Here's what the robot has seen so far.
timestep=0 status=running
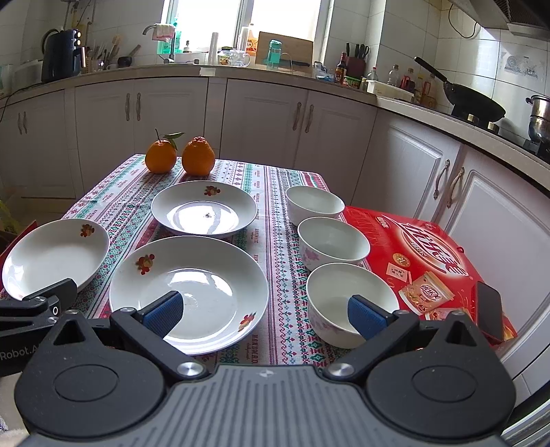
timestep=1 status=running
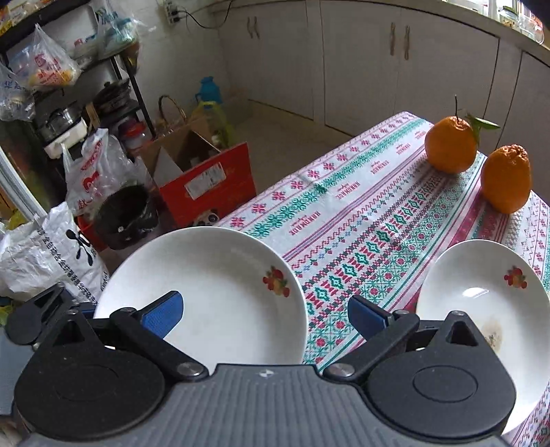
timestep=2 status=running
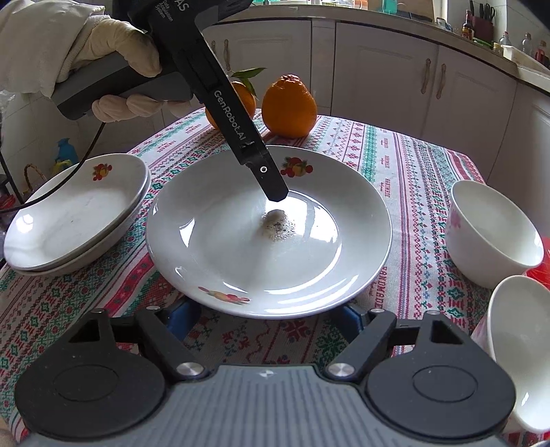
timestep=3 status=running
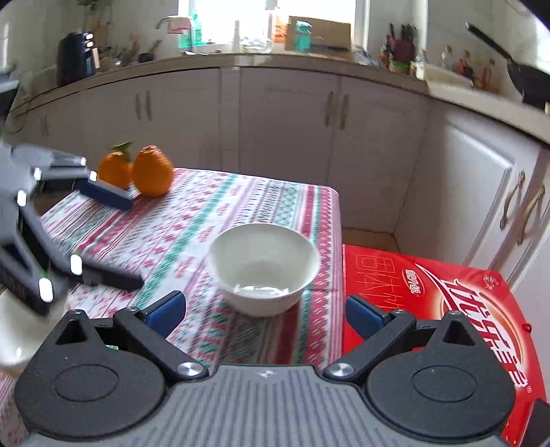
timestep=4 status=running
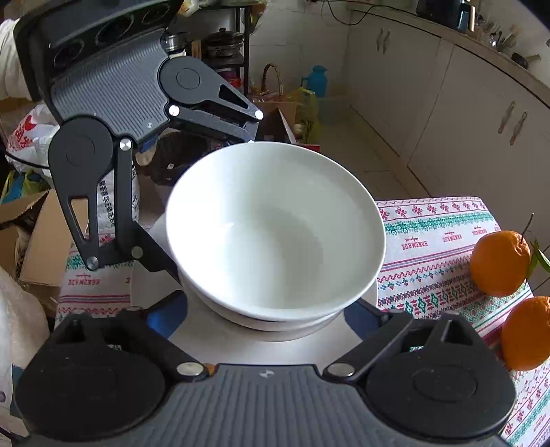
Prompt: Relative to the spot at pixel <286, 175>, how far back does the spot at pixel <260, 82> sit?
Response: Roughly 123.8 centimetres.

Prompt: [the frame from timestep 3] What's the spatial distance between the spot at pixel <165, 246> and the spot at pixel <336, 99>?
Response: Approximately 84.6 centimetres.

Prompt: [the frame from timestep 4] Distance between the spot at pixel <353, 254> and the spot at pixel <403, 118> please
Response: I'd say 127.6 centimetres.

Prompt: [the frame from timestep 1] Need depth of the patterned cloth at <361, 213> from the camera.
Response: The depth is 26.2 centimetres.

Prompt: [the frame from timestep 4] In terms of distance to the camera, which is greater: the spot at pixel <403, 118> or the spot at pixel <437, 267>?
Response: The spot at pixel <403, 118> is the farther one.

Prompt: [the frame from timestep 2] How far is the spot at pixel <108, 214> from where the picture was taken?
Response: Roughly 23.5 centimetres from the viewpoint.

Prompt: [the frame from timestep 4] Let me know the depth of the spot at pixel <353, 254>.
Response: Somewhere near 12.3 centimetres.

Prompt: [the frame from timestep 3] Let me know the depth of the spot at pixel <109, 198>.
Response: 18.7 centimetres.

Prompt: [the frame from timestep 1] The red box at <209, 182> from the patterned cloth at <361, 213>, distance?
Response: Around 59.7 centimetres.

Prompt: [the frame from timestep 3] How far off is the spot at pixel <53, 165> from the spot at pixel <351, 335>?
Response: Around 32.2 centimetres, point to point.

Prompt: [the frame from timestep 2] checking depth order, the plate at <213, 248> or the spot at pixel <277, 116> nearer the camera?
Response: The plate at <213, 248> is the nearer one.

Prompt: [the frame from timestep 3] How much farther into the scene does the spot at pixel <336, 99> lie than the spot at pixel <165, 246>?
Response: Estimated 51.9 centimetres.

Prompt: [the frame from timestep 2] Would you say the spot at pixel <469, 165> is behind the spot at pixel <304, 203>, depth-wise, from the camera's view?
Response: Yes

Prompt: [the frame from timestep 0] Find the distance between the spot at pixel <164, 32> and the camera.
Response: I'd say 103.8 centimetres.

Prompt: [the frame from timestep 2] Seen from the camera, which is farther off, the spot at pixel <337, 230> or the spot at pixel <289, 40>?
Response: I'd go with the spot at pixel <289, 40>.

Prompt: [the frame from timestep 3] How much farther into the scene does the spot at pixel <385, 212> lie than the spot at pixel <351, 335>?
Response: Around 84.4 centimetres deeper.

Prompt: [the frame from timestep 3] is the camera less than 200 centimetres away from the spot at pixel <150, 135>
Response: Yes

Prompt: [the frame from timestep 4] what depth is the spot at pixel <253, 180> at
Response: It's roughly 14.6 centimetres from the lens.

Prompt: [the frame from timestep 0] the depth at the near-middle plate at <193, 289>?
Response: About 30.1 centimetres from the camera.

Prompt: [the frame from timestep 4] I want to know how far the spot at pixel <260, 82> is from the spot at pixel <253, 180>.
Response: 154.5 centimetres

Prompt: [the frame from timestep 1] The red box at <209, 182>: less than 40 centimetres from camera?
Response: No

